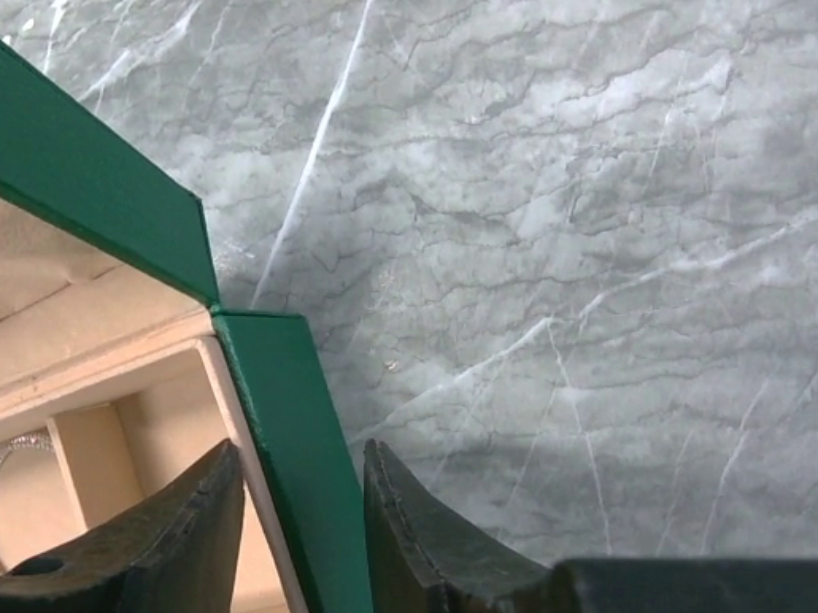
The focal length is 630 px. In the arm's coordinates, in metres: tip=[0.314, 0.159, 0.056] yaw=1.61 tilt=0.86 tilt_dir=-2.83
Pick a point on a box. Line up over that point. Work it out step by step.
Box: at (11, 281)
Going straight down, the gripper lands at: (302, 455)
Offset right in the picture ≈ -0.058 m
Offset up in the picture ≈ 0.041 m
Picture right, in the arm's axes = (cos(yaw), sin(yaw)) = (cos(1.61), sin(1.61)) = (-0.039, 0.999)
Picture up, in the arm's axes = (-sin(yaw), cos(yaw)) = (-0.999, -0.039)
Move = offset right × picture right + offset up × picture up = -0.058 × (-0.039, 0.999) + 0.041 × (-0.999, -0.039) = (-0.039, -0.060) m
Target = tip + move = (0.314, 0.159) + (-0.039, -0.060) = (0.275, 0.099) m
Length of the move = √((-0.039)² + (-0.060)²) = 0.072 m
Already lined up (within 0.02 m)? 0.072 ≥ 0.02, so no
